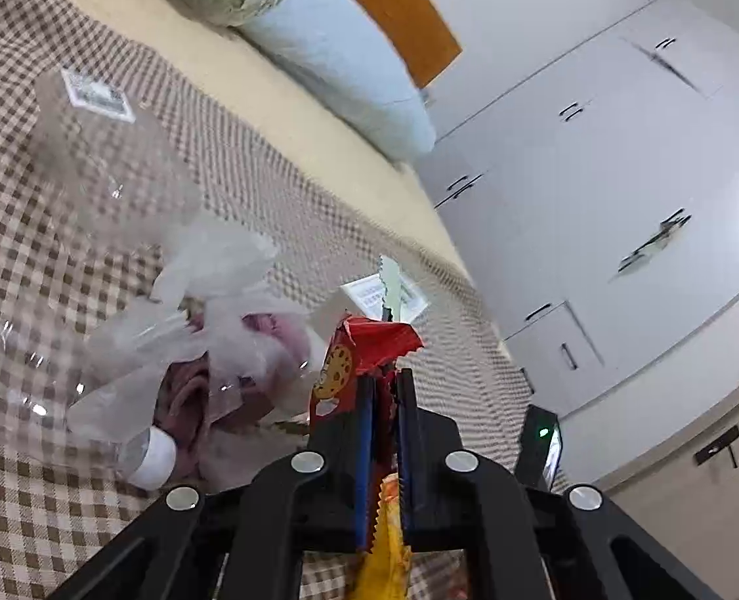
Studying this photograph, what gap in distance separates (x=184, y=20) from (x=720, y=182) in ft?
6.558

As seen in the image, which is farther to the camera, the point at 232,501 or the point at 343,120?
the point at 343,120

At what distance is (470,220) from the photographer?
1.972 m

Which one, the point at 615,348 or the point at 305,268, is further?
the point at 615,348

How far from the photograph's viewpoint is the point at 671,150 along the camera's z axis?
1409 mm

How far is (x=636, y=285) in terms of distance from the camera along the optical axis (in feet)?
4.567

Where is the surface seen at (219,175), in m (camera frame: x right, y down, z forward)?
(-0.163, -0.133, 0.405)

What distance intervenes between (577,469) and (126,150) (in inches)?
64.60

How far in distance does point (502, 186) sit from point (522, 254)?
0.405 m

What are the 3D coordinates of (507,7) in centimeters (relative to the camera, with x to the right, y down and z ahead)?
(71.5, -152.6, 163.4)

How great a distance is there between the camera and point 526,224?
70.23 inches

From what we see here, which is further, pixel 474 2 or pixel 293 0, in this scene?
pixel 474 2

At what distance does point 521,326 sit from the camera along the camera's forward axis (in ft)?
5.423

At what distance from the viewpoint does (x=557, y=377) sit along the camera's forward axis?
4.911 feet

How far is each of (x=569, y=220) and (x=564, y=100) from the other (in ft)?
2.569

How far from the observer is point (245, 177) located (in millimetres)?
457

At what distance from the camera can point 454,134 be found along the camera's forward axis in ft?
7.327
